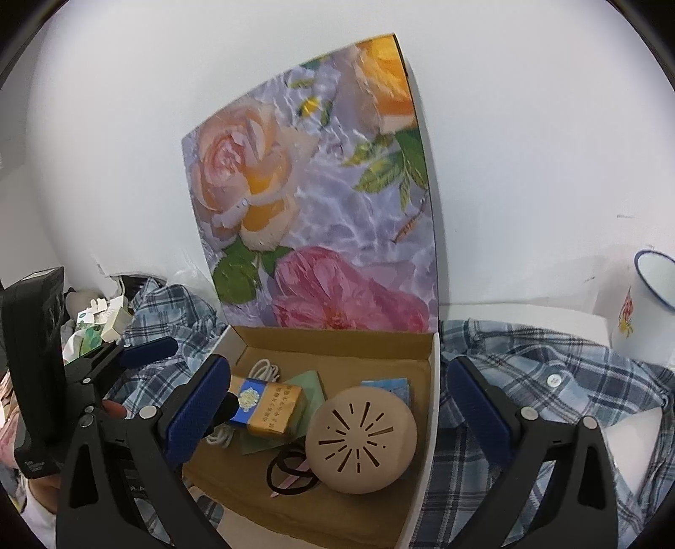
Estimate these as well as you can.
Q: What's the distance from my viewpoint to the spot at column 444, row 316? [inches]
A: 11.5
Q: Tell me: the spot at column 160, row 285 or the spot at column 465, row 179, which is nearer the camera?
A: spot at column 465, row 179
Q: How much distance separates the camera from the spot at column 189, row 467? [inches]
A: 7.4
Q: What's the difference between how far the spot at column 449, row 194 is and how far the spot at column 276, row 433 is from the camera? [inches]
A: 2.2
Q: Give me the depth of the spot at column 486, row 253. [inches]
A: 9.8
